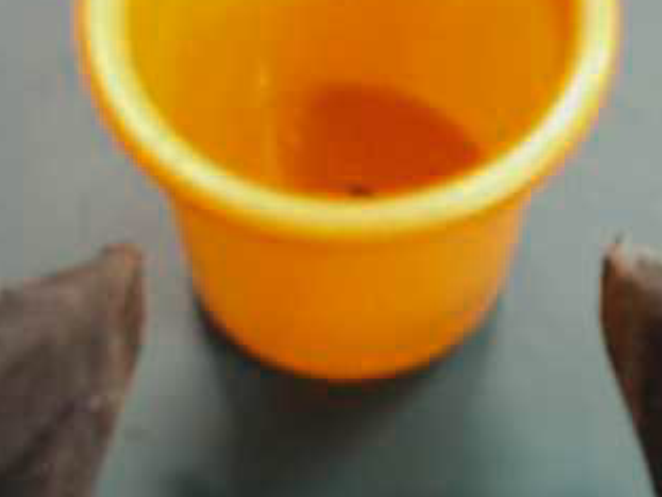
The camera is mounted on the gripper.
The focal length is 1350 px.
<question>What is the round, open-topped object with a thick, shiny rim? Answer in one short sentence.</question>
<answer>It is an orange-yellow cup.</answer>
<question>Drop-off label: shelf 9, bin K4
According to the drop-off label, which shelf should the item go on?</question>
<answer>Shelf 9</answer>
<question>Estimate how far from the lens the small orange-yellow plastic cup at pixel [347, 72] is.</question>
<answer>18.4 cm</answer>
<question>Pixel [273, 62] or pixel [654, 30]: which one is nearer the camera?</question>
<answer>Pixel [273, 62]</answer>
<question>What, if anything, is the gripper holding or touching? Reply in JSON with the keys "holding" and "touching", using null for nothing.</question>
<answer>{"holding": null, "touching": null}</answer>
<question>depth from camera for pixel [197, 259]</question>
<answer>16.0 cm</answer>
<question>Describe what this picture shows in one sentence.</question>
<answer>An open orange-yellow cup stands on a plain grey surface, with the two dark brownish-grey fingers of a gripper on either side of it.</answer>
